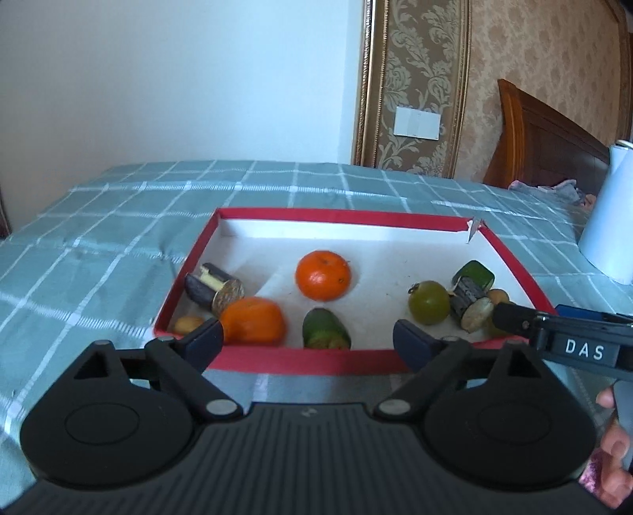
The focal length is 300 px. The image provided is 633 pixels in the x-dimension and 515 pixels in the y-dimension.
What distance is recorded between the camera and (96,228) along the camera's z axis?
0.322 meters

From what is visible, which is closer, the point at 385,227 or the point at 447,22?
the point at 385,227

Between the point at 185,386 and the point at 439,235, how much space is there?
1.081 feet

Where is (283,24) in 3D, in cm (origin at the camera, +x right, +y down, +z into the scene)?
(-6.8, -62.2, 63.5)

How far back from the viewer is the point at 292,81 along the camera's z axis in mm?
732

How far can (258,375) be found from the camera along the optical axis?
176 mm

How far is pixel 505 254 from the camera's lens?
0.271 m

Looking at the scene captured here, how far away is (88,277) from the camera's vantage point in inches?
9.44

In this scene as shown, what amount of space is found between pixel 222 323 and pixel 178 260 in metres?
0.133

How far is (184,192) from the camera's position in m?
0.440

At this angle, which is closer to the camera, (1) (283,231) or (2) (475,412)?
(2) (475,412)

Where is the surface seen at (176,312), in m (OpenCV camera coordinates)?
(-0.094, 0.044, 0.193)

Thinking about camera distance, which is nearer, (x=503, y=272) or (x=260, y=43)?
(x=503, y=272)

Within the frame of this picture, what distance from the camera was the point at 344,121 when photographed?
2.649ft

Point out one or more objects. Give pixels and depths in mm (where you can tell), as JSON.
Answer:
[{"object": "red-rimmed white tray", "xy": [316, 216], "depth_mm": 320}, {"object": "white kettle", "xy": [609, 222]}, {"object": "green round fruit", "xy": [428, 302], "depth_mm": 210}]

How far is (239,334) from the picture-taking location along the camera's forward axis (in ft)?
0.552

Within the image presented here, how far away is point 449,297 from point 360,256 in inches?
4.17

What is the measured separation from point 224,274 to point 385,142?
738mm
